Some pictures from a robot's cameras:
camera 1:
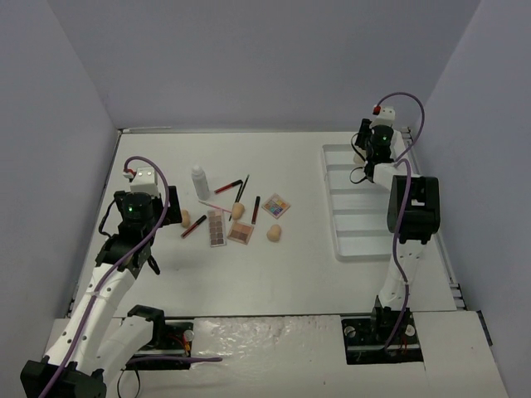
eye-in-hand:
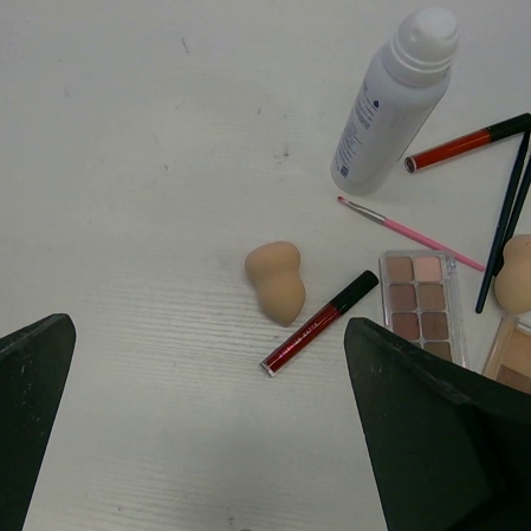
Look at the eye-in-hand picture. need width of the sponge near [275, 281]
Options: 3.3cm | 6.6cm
3.3cm
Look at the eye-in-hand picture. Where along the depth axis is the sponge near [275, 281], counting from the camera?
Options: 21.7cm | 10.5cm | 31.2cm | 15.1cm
31.2cm
